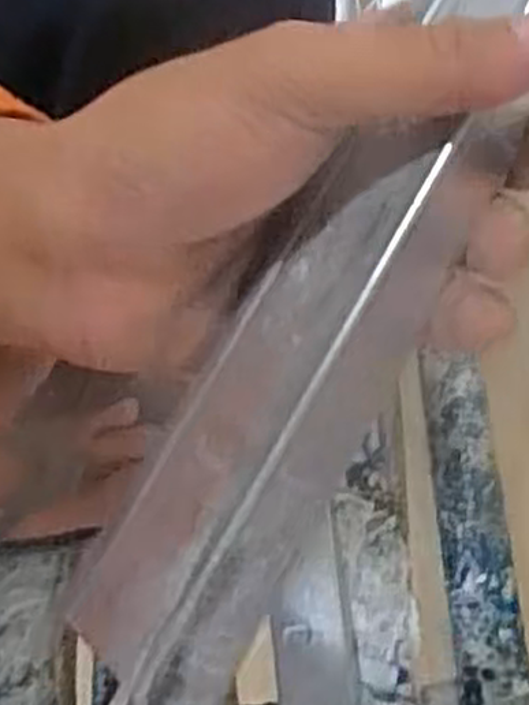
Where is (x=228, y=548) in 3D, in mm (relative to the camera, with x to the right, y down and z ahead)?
(-6, 36, 193)

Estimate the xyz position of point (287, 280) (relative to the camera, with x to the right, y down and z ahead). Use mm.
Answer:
(5, -16, 213)

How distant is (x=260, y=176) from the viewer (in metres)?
0.20

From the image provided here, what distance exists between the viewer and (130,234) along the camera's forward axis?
212mm

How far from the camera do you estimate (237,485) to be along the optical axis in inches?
7.72

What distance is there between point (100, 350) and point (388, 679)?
38.2 cm

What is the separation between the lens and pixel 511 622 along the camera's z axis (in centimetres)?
55.5

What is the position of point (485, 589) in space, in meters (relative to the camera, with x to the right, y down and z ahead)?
(0.126, 0.132, 0.560)

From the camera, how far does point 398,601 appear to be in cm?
56.6

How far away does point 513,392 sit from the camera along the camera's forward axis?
232.2 cm

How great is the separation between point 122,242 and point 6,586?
43.9 cm

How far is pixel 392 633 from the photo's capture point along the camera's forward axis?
1.841ft

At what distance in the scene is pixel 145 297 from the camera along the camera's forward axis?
22.2cm

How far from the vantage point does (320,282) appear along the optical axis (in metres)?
0.21
